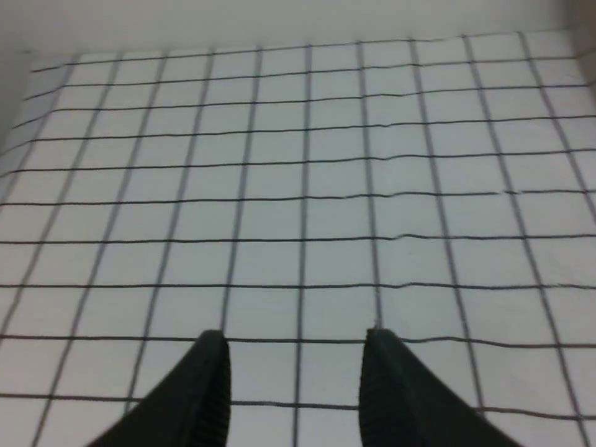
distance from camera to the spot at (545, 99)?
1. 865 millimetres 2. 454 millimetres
2

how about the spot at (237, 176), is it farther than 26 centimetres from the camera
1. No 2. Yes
2

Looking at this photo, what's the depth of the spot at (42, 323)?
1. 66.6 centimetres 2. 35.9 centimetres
2

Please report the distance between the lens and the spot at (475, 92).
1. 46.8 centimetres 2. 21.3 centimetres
1

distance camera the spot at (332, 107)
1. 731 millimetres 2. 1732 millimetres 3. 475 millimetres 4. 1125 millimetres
3

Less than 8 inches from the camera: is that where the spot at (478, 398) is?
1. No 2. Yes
1

